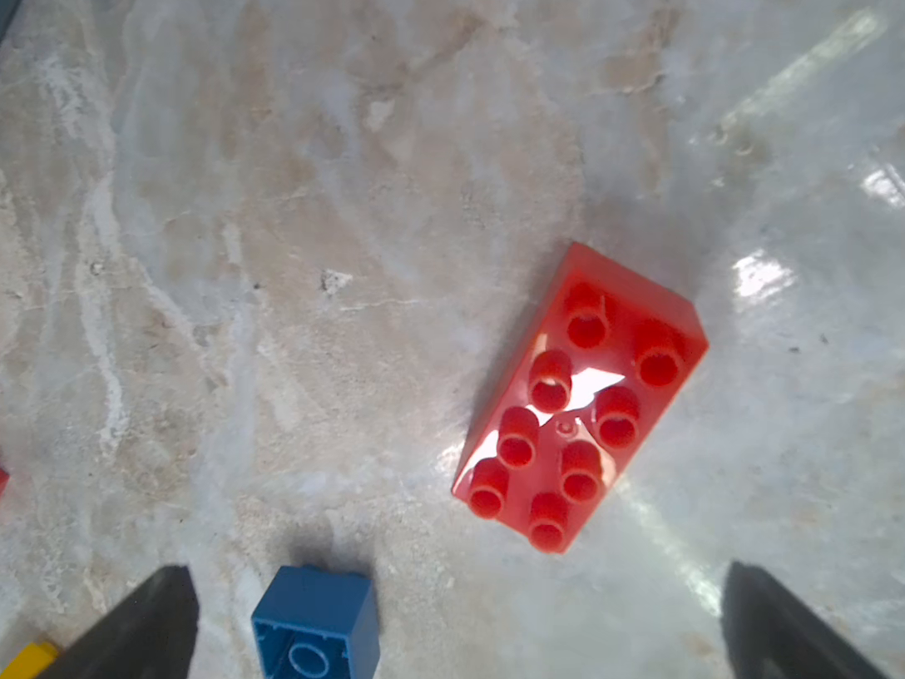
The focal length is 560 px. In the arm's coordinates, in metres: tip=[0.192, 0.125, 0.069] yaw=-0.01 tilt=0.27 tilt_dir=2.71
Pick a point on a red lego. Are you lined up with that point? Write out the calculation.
Red lego: at (615, 346)
Going straight down, the gripper lands at: (495, 451)
Error right in the picture ~ 0.025 m
Error up in the picture ~ 0.026 m
Picture right, in the arm's axes = (cos(yaw), sin(yaw)) = (cos(-0.01), sin(-0.01)) = (1.000, -0.010)
Picture up, in the arm's axes = (-sin(yaw), cos(yaw)) = (0.010, 1.000)
Move = error right * picture right + error up * picture up = 0.025 * (1.000, -0.010) + 0.026 * (0.010, 1.000) = (0.025, 0.026) m
Target = tip + move = (0.192, 0.125) + (0.025, 0.026) = (0.217, 0.151) m
Distance to move = sqrt(0.025**2 + 0.026**2) = 0.036 m
Lined up (within 0.02 m)? 0.036 >= 0.02, so no
